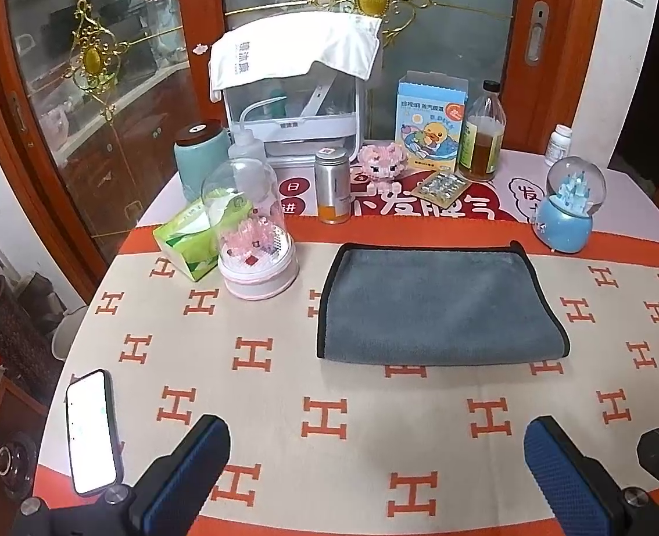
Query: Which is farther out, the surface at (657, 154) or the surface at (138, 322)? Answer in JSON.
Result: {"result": "surface at (657, 154)"}
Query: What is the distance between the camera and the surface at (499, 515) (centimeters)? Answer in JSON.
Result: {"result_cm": 25.0}
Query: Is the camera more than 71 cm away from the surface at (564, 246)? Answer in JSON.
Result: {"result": false}
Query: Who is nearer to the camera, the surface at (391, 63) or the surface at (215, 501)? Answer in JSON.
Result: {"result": "surface at (215, 501)"}
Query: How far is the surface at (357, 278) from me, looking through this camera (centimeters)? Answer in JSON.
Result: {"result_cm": 46.4}
